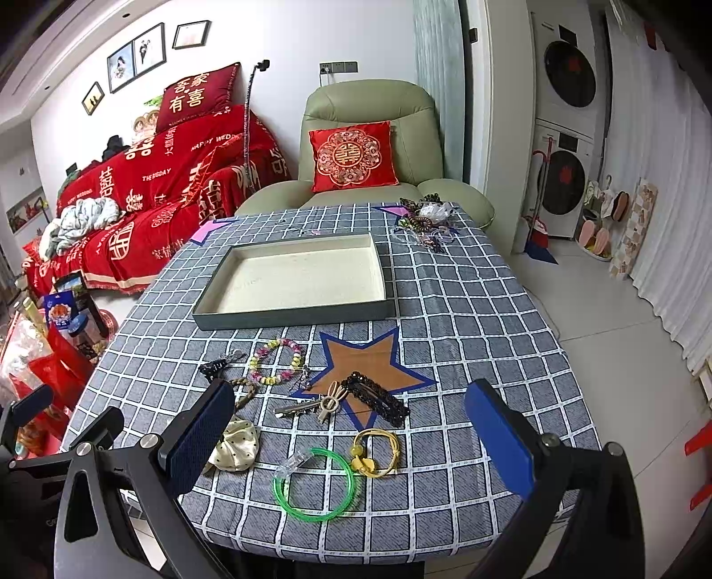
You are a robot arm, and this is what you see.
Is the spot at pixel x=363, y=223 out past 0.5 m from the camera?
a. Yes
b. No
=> a
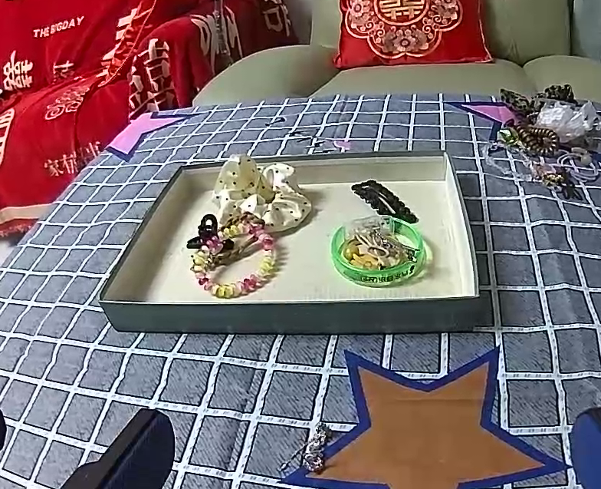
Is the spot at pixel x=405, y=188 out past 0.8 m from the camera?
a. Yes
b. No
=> b
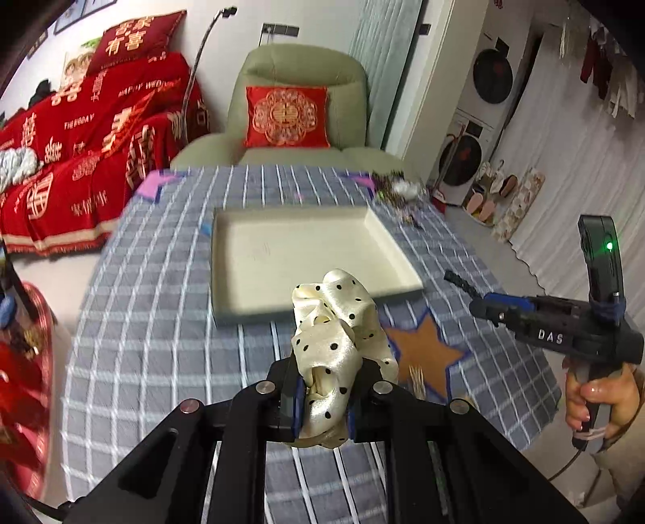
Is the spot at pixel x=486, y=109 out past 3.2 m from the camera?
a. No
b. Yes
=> a
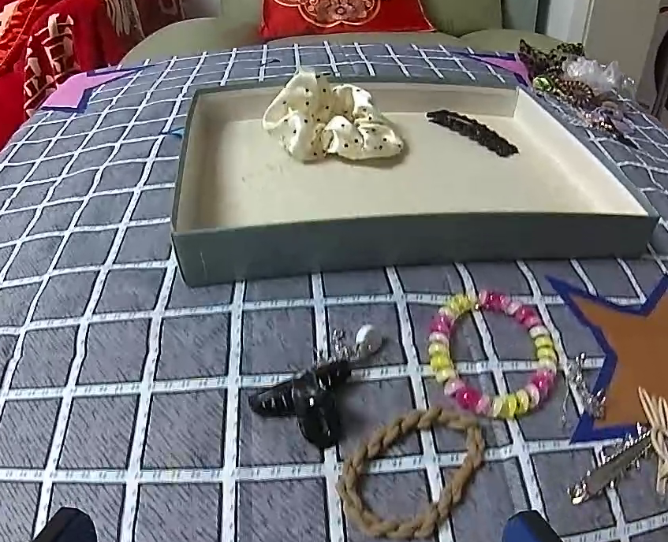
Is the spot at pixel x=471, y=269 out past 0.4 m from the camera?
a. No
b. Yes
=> a
